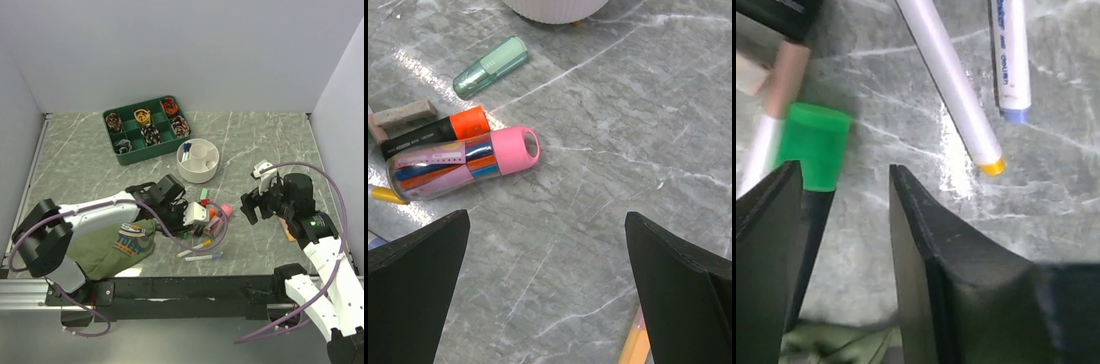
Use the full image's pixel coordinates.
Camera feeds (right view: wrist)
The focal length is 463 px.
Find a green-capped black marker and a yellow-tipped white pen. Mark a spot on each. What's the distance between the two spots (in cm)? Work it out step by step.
Green-capped black marker: pixel (814, 144), depth ≈ 18.1 cm
Yellow-tipped white pen: pixel (929, 33), depth ≈ 18.4 cm
Difference in the image plane ≈ 6.3 cm
Depth difference = 18.4 - 18.1 = 0.3 cm
Distance = √(difference in the image plane² + depth difference²) = √(6.3² + 0.3²) = 6.3 cm
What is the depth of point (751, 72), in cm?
17.3
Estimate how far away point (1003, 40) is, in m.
0.185
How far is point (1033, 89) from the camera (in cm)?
19.8
